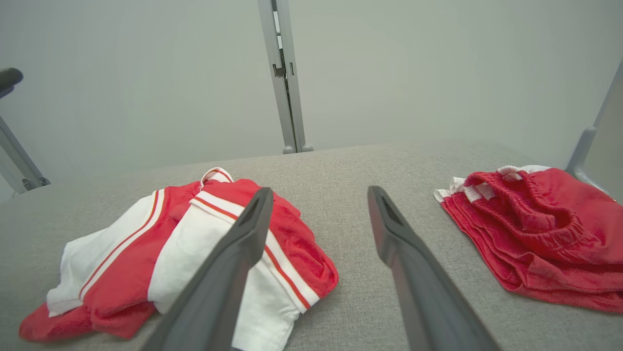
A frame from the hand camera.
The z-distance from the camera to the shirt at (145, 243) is 226 mm.
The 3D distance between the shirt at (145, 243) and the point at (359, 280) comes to 204 mm.
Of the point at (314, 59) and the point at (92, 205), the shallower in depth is the point at (92, 205).
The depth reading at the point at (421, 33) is 665 mm.
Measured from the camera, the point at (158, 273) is 192 mm away.
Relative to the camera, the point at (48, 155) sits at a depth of 855 mm.
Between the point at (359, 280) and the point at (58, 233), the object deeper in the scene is the point at (58, 233).
